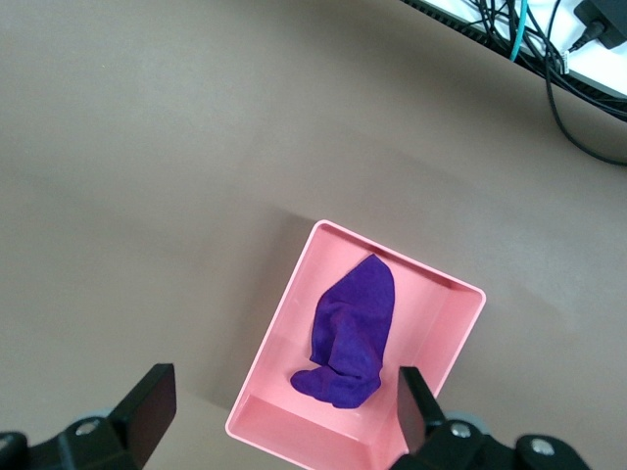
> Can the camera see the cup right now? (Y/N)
N
